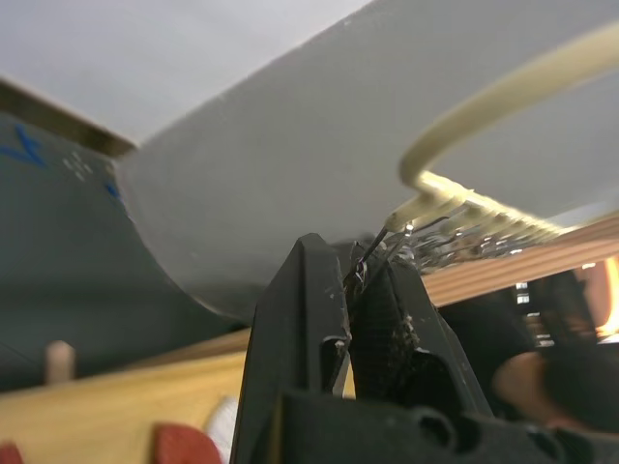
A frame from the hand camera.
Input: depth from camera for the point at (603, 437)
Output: Approximately 5.5 cm
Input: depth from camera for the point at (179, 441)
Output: Approximately 26.1 cm
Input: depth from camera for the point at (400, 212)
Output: Approximately 8.2 cm
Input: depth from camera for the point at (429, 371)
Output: Approximately 6.0 cm
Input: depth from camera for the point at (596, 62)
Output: Approximately 7.1 cm
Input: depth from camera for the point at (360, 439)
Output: Approximately 4.5 cm
